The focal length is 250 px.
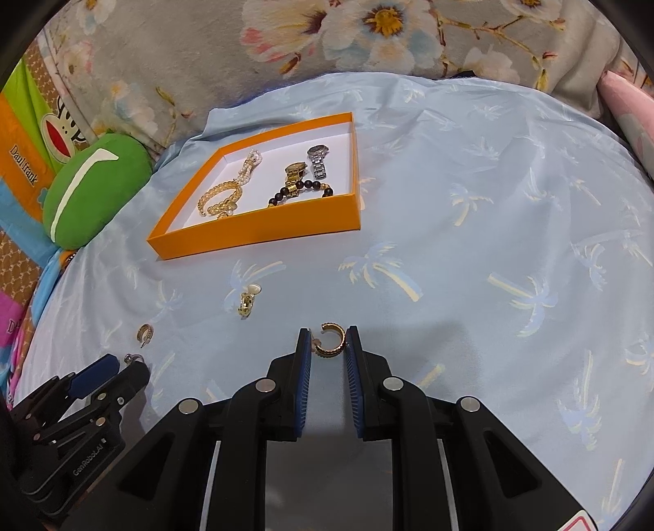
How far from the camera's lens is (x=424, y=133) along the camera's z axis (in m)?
0.246

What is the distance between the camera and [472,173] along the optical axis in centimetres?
19.3

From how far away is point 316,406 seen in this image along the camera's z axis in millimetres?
110

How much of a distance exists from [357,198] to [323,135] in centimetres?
19.4

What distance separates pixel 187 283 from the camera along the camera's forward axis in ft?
0.627

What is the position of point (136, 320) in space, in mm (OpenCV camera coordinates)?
(-175, 42, 179)

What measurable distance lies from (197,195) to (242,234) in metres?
0.153

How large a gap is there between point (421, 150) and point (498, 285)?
17.3 cm

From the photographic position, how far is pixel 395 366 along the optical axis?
114mm

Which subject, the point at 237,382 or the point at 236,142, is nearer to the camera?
the point at 237,382

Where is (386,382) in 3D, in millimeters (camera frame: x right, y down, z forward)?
(19, 36, 77)

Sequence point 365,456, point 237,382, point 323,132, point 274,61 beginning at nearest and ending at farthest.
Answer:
point 365,456
point 237,382
point 323,132
point 274,61

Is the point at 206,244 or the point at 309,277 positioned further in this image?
the point at 206,244

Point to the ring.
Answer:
(133, 358)

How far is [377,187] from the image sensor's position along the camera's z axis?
0.687 feet

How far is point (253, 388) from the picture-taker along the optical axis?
0.245 ft

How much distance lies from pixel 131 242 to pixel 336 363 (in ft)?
1.137

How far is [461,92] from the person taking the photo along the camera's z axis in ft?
0.926
